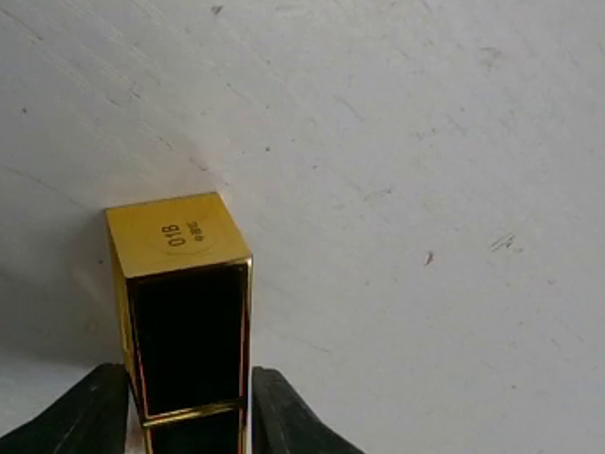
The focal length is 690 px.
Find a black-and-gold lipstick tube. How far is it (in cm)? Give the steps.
Position in the image: (180, 312)
Edge pixels: (126, 367), (248, 349)
Size in pixels = √((248 - 126)² + (367 - 349)²) = 123 px
True size ≈ 2.4 cm
Distance = focal length × true size / size in pixels = 690 × 2.4 / 123 = 13.5 cm
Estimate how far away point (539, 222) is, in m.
0.165
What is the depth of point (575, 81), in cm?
14.1
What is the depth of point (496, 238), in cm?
16.4
